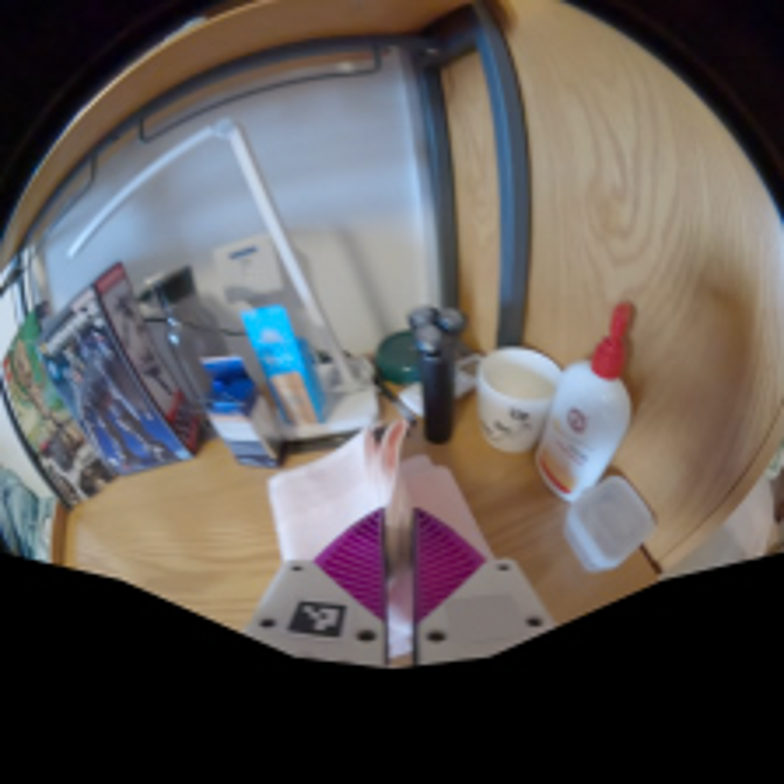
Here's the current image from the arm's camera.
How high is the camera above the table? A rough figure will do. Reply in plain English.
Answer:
The camera is at 0.29m.
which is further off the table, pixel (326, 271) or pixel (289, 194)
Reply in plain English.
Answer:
Pixel (289, 194) is higher.
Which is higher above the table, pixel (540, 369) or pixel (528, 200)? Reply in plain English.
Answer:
Pixel (528, 200) is higher.
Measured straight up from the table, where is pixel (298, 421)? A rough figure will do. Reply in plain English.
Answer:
Its height is 0.03m.
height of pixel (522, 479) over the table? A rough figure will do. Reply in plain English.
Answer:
Its height is 0.00m.
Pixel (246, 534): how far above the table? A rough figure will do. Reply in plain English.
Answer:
It's 0.00m up.
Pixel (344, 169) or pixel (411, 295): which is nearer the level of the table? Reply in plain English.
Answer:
Pixel (411, 295) is lower.
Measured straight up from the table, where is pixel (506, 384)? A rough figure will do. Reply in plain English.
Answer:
It's 0.06m up.
